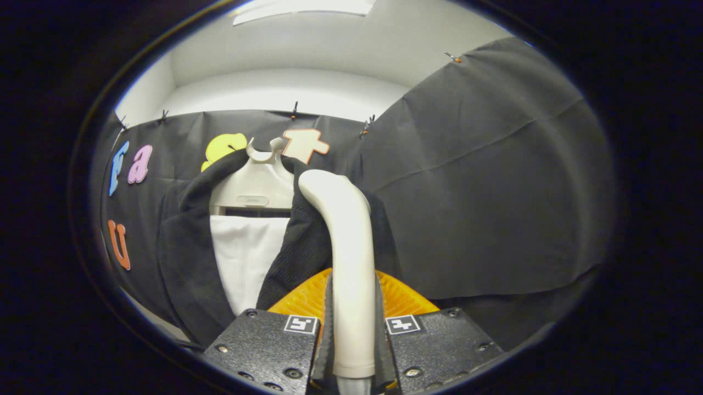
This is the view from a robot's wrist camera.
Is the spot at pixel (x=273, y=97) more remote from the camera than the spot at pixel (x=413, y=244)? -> Yes.
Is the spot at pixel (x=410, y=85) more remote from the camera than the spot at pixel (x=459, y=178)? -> Yes.
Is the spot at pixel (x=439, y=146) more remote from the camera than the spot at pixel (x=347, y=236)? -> Yes.
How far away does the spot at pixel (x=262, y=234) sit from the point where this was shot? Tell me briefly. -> Roughly 193 millimeters from the viewpoint.
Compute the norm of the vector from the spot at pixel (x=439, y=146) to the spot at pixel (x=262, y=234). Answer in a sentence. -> I get 454 millimeters.
